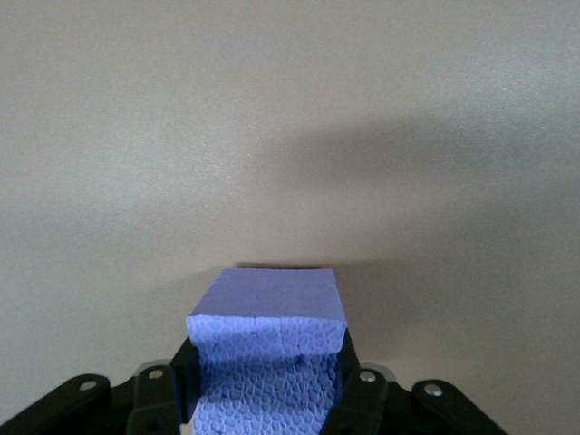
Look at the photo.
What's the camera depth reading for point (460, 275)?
That's 7.7 inches.

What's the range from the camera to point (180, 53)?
About 7.1 inches.

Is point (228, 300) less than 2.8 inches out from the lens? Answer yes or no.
no

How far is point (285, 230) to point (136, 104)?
They're about 4.1 inches apart.

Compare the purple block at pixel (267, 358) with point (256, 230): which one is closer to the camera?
I'd say the purple block at pixel (267, 358).

